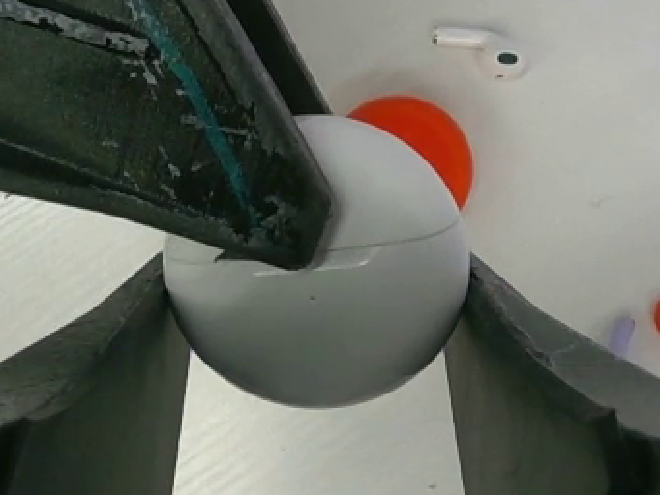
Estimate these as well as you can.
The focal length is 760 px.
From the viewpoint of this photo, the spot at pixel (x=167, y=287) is 5 inches away.
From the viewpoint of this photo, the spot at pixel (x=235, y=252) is 4 inches away.
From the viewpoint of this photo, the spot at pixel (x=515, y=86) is 10 inches away.
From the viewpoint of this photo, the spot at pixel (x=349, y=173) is 4 inches away.
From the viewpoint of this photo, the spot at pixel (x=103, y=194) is 4 inches away.
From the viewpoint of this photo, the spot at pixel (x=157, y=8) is 4 inches away.
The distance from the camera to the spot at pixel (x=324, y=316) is 4 inches.
